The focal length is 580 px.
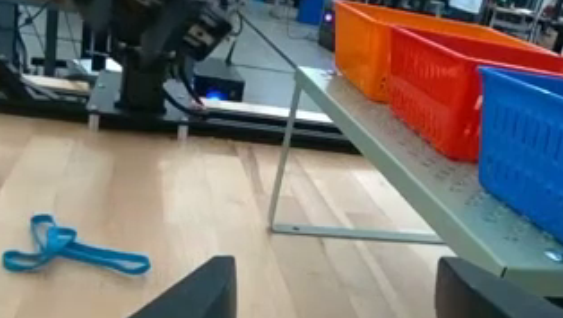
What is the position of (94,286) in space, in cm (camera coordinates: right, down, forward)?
(-13.4, 9.1, 41.6)

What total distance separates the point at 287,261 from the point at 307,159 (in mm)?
263

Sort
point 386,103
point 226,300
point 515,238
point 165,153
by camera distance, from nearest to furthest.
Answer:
point 226,300 → point 515,238 → point 386,103 → point 165,153

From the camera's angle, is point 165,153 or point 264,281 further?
point 165,153

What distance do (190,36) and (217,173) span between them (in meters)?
0.165

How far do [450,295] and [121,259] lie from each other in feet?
1.258

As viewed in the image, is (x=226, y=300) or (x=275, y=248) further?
(x=275, y=248)

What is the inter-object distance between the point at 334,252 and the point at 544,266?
0.317m

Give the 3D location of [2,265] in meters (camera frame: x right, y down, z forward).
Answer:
(-0.201, 0.076, 0.419)

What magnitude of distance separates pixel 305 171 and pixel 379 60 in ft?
0.999

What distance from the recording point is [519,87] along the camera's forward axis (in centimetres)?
25.2

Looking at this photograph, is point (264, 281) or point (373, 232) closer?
point (264, 281)

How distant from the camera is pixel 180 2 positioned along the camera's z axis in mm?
517

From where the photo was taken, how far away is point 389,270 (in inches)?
20.35

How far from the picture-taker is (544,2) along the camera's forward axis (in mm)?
4045

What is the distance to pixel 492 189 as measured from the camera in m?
0.279

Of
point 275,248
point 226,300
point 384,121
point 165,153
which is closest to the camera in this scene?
point 226,300

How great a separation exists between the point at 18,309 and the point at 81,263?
0.226 ft

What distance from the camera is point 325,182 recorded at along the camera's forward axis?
2.243 ft

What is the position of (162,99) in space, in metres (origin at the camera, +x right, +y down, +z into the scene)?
(-0.149, -0.074, 0.737)

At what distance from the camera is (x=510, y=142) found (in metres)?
0.262

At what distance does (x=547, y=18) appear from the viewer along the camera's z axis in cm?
404.6

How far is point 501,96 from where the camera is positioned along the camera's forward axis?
0.265m
